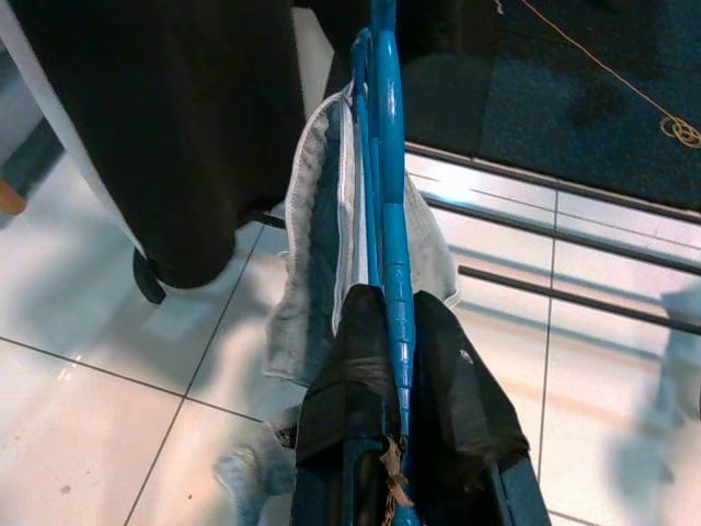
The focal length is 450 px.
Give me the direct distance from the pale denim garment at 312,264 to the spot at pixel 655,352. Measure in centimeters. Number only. 80.5
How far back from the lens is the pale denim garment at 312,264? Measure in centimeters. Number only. 18.2
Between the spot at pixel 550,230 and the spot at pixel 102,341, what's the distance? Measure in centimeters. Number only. 83.8
